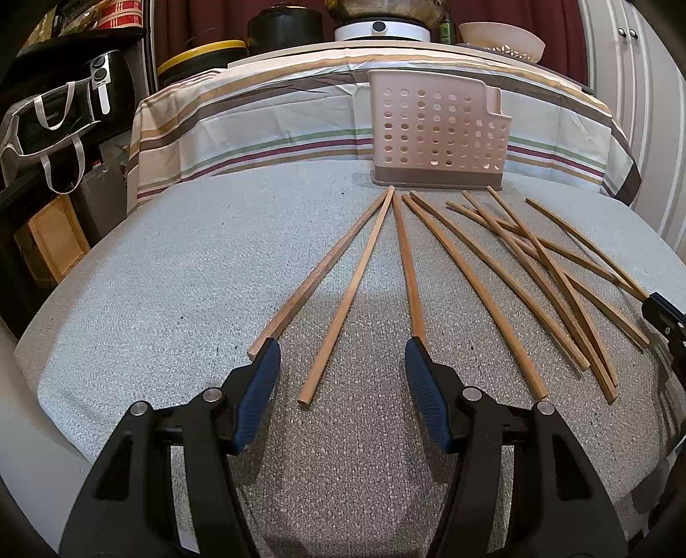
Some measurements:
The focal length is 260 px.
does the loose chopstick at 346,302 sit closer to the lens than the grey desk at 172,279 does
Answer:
yes
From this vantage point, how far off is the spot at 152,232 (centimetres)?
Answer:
about 26.6 centimetres
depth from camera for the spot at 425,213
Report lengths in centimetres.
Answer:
about 23.4 centimetres
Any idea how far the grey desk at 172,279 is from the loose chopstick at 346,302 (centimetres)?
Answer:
about 14.8 centimetres
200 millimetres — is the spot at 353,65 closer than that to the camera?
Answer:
no
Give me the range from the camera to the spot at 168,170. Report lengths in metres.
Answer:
about 0.535 metres
